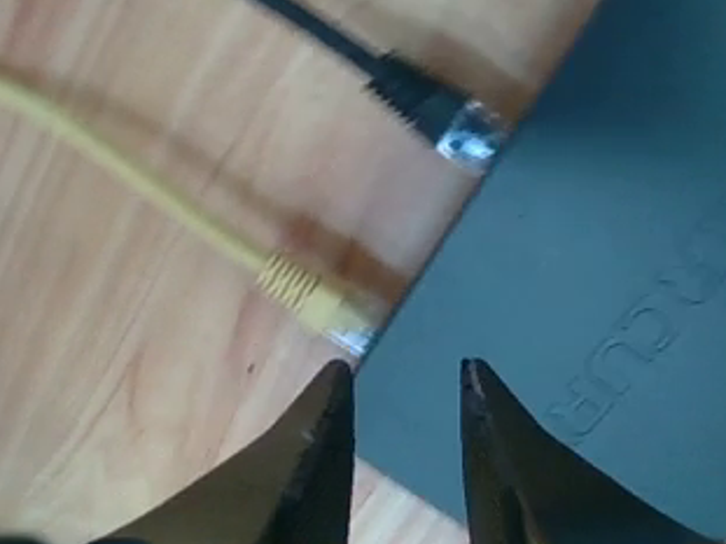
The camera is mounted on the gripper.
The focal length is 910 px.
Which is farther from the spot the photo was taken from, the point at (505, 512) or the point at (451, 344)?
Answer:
The point at (451, 344).
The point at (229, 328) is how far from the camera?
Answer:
10.5 in.
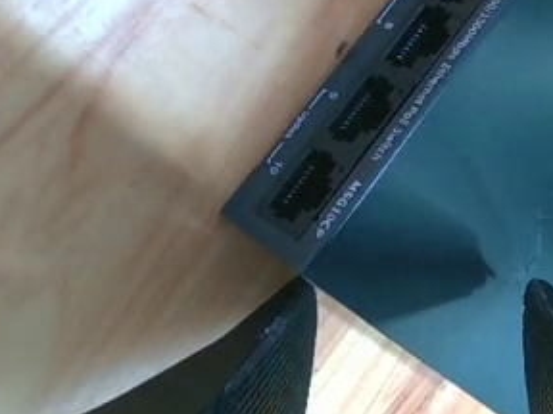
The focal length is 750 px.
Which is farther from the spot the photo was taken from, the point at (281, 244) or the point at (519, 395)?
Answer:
The point at (519, 395).
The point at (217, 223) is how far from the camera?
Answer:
5.3 in.
